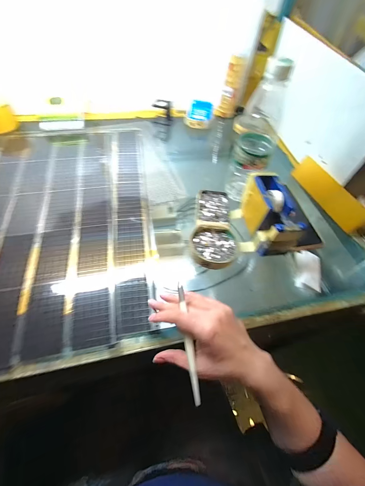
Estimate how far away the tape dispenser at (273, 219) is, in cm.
37.0
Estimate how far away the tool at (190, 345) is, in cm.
27.1
